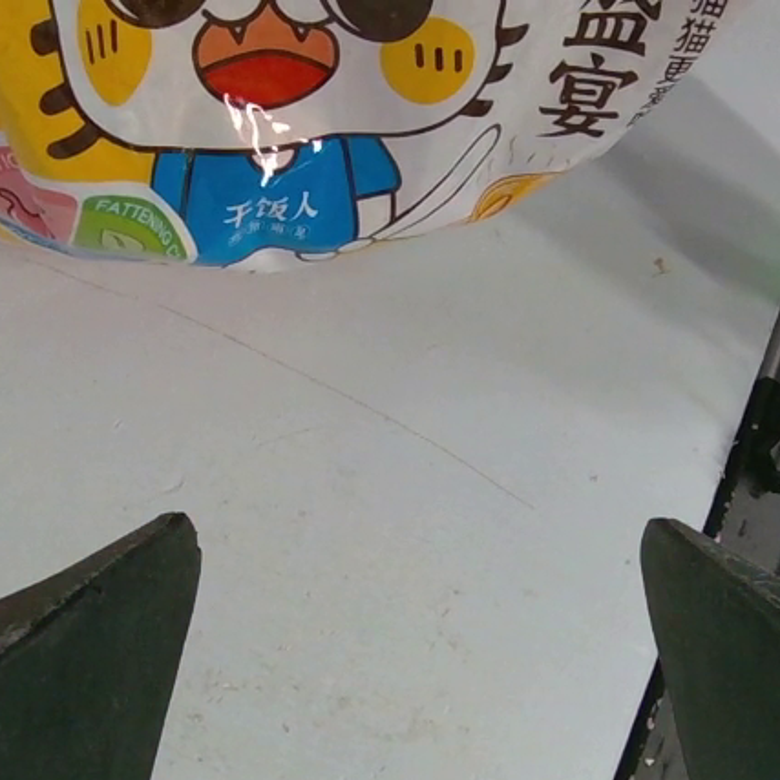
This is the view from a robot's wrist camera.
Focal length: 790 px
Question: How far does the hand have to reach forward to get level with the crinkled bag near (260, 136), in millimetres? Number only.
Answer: 102

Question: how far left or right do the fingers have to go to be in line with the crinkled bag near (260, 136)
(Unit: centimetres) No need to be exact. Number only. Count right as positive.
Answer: -4

